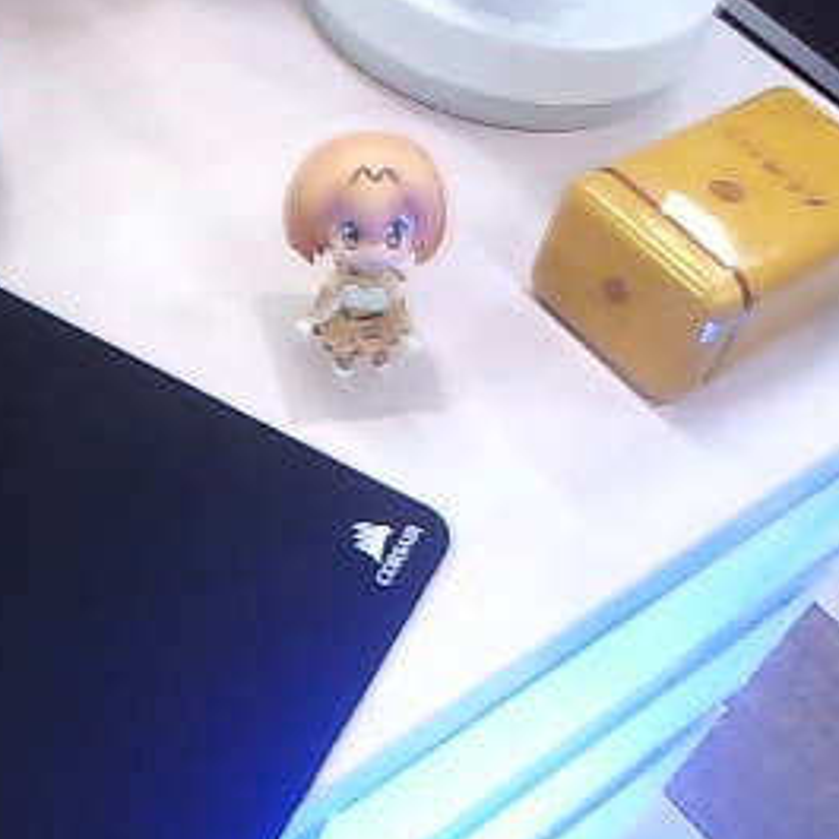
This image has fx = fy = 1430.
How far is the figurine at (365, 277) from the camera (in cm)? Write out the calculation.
Physical size: about 8.0 cm
Edges: (365, 134), (365, 359)
Size in the image = 359 - 134 = 225 px
Depth = focal length * physical size / size in the image = 1430 * 8.0 / 225 = 50.8 cm
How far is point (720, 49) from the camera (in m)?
0.730
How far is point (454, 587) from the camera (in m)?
0.493
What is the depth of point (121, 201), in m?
0.587
